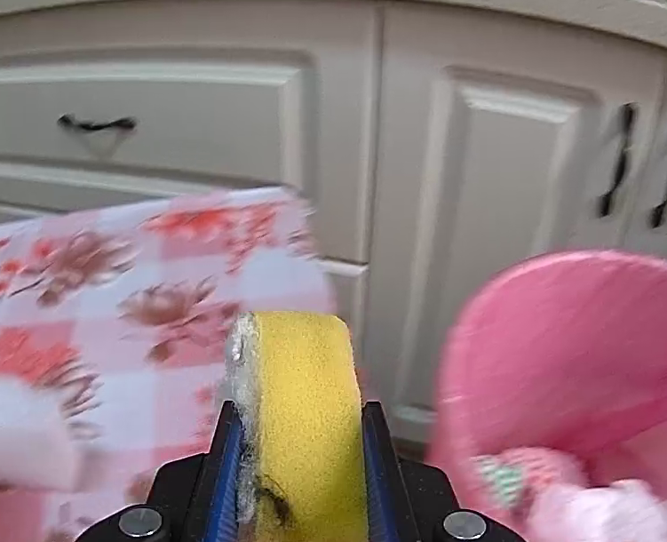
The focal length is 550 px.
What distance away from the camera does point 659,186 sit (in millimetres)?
518

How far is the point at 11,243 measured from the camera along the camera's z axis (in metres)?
0.414

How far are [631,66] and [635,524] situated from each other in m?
0.419

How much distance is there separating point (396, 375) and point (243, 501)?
0.705m

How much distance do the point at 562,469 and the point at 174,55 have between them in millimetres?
578

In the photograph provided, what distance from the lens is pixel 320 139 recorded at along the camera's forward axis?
1.998ft

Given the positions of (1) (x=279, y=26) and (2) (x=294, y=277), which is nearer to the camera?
(2) (x=294, y=277)

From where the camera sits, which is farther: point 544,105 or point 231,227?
point 544,105

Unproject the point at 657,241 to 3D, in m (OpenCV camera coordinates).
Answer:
(0.375, -0.036, 0.553)

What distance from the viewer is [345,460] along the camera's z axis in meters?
0.109

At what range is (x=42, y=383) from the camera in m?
0.291

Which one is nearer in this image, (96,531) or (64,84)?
(96,531)

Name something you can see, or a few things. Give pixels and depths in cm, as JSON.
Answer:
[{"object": "yellow sponge", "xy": [301, 456], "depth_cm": 10.6}]

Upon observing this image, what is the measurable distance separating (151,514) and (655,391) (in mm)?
347

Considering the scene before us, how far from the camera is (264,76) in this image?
1.905 ft

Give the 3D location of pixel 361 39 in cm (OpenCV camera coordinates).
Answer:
(3.1, -23.6, 52.6)

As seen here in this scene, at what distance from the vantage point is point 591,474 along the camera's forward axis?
0.366m

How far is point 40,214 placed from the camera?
0.803 m
